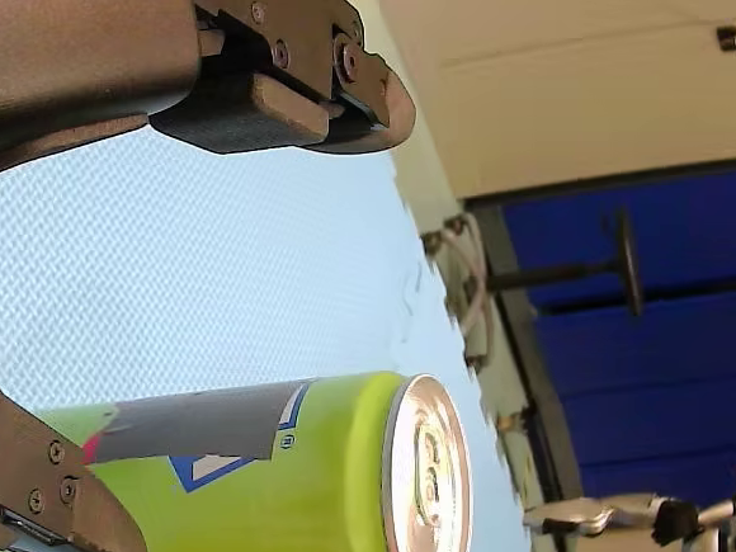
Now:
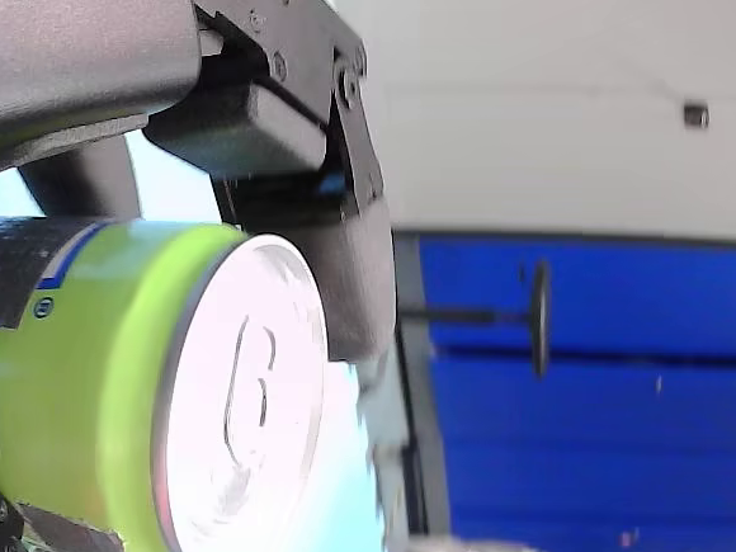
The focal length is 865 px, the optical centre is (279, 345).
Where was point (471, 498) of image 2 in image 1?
[595, 448]
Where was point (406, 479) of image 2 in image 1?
[532, 441]
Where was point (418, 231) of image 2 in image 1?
[497, 197]
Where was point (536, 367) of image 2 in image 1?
[633, 311]
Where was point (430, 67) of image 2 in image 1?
[478, 43]
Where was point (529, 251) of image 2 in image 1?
[607, 202]
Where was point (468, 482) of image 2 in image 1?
[591, 434]
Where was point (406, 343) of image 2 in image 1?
[508, 308]
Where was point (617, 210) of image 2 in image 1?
[679, 147]
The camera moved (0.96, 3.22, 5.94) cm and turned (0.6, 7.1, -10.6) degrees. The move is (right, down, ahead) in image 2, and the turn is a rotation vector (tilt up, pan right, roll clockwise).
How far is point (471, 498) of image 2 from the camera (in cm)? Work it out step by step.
In image 1: (595, 448)
Lens distortion: too large to triangulate
Depth by eye ≈ 342.7 cm
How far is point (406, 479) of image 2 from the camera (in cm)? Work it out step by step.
In image 1: (532, 441)
Lens distortion: too large to triangulate
Depth by eye ≈ 317.7 cm
